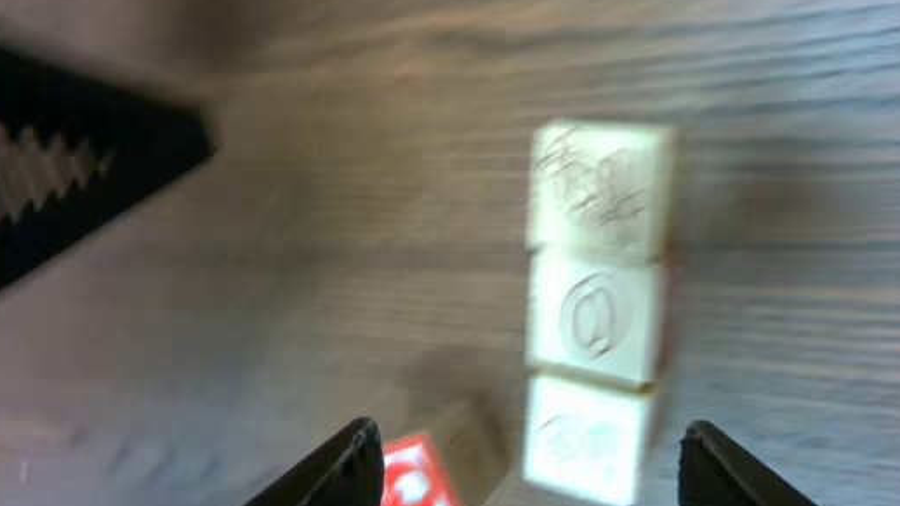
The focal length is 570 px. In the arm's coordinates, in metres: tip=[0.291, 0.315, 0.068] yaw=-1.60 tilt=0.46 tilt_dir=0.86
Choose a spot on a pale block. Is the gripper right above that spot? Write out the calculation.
Pale block: pixel (596, 301)
Going straight down, the gripper lands at: (596, 364)
Offset right in the picture ~ 0.000 m
Offset up in the picture ~ 0.015 m
Picture right, in the arm's axes = (cos(yaw), sin(yaw)) = (cos(-1.60), sin(-1.60)) = (-0.029, -1.000)
Picture up, in the arm's axes = (-sin(yaw), cos(yaw)) = (1.000, -0.029)
Move = offset right * picture right + offset up * picture up = 0.000 * (-0.029, -1.000) + 0.015 * (1.000, -0.029) = (0.015, 0.000) m
Target = tip + move = (0.291, 0.315) + (0.015, 0.000) = (0.306, 0.315) m
Distance to move = sqrt(0.015**2 + 0.000**2) = 0.015 m
Lined up (within 0.02 m)? 0.015 < 0.02, so yes
